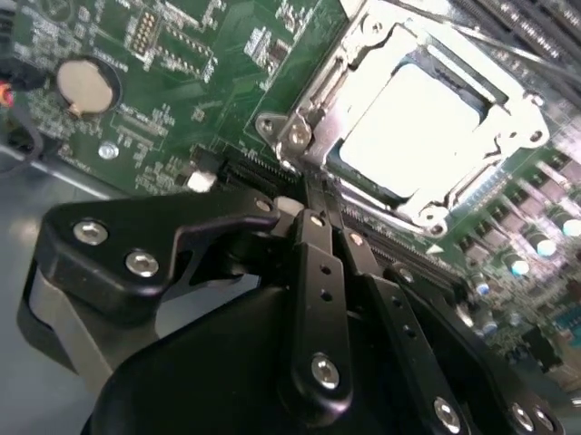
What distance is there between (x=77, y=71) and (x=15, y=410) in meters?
0.24

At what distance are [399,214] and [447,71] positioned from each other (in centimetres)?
6.1

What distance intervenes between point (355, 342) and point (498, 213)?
0.388 ft

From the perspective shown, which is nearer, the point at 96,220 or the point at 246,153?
the point at 96,220

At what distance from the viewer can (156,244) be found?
0.251 feet

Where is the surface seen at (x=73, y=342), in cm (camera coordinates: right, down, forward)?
(-4.1, 2.4, 6.7)

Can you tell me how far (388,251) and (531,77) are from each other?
9.2 centimetres

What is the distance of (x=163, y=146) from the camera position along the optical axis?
0.499 ft

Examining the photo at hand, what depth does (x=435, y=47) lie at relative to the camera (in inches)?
4.93

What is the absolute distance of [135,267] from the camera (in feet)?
0.22

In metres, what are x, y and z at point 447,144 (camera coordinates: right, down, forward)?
(0.062, -0.028, 0.140)

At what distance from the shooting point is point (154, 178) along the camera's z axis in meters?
0.16

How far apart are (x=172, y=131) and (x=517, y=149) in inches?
5.66

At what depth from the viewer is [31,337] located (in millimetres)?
79

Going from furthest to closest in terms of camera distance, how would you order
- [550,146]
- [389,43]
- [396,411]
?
[550,146], [389,43], [396,411]

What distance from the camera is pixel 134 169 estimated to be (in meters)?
0.16

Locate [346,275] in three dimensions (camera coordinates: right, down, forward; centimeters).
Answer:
(1.7, 1.8, 10.8)

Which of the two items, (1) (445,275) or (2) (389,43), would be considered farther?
(1) (445,275)

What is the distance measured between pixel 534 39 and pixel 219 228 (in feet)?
0.42

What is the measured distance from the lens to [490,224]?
0.17 m

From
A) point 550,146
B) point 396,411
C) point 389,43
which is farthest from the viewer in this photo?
point 550,146

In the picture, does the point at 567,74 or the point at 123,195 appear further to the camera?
the point at 123,195

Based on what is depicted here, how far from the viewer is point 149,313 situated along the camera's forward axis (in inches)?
2.75
